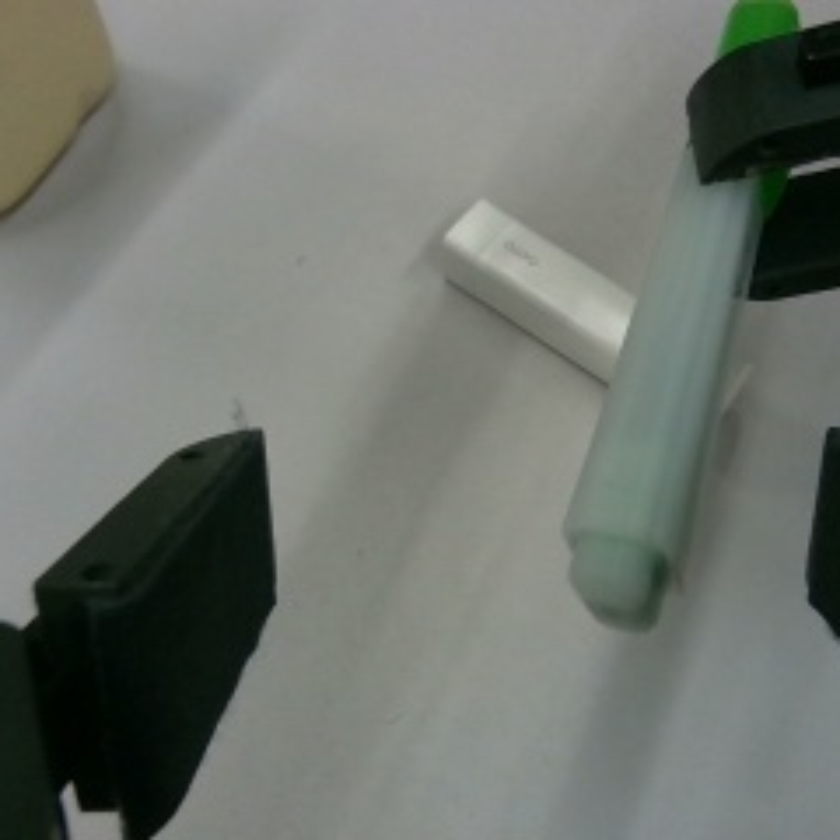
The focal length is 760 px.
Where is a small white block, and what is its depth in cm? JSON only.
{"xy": [537, 292], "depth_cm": 20.3}
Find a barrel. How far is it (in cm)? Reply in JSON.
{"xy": [659, 383], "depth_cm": 11.0}
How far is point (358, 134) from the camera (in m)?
0.247
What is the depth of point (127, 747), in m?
0.066
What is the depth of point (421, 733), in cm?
17.8
